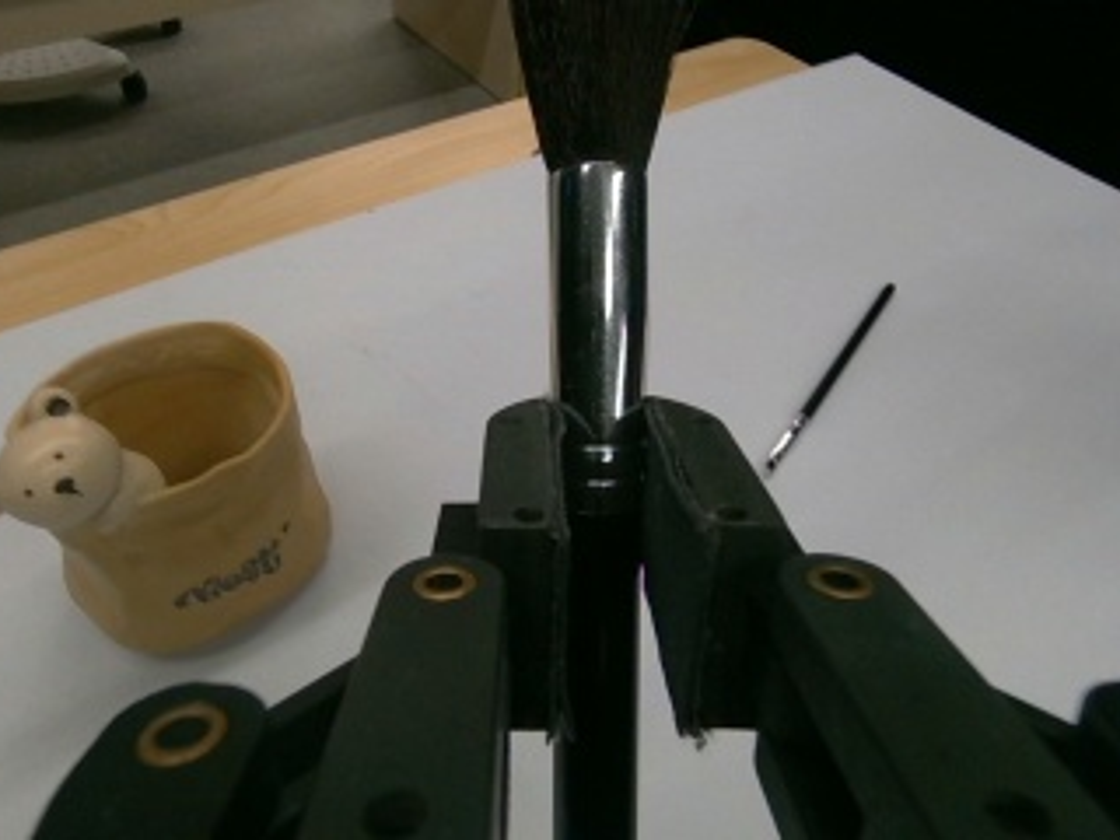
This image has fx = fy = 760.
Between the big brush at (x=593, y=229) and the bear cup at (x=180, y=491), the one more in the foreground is the big brush.
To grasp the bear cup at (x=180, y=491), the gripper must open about 9.9 cm.
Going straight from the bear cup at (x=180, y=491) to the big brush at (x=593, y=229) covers 15.6 cm.
